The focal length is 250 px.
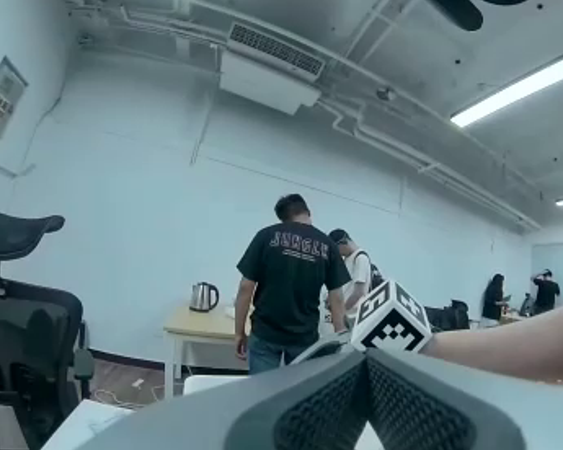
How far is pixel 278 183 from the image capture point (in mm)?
2832

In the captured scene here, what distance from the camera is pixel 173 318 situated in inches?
63.66

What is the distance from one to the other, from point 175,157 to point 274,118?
119.9 centimetres

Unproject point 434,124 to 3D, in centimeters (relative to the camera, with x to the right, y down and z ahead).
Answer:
(212.3, -151.1, 294.9)

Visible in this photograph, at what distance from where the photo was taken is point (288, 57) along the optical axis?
6.729ft

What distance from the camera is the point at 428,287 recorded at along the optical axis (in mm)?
3068

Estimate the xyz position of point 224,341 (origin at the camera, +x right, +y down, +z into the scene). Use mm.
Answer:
(-379, 708, 1501)

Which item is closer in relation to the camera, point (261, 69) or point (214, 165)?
point (261, 69)

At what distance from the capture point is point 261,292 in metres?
1.261

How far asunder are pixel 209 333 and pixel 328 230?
181.7 cm

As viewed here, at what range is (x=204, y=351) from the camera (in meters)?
2.427

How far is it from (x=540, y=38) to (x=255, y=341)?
11.743ft

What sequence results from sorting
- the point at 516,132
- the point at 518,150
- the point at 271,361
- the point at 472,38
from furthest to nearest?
the point at 518,150 → the point at 516,132 → the point at 472,38 → the point at 271,361

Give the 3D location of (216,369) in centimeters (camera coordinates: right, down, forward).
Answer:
(-73.7, 145.2, 242.1)

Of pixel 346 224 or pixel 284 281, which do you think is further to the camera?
pixel 346 224

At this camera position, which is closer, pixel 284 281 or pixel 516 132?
pixel 284 281

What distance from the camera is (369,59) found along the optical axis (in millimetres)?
2461

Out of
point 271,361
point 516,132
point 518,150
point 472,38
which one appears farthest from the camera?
point 518,150

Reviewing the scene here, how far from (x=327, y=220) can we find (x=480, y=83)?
8.197 feet

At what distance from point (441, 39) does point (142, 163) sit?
10.899 feet

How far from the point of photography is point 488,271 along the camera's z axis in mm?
3434

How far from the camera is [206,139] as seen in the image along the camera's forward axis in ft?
8.909

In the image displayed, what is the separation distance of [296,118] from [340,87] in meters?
0.686
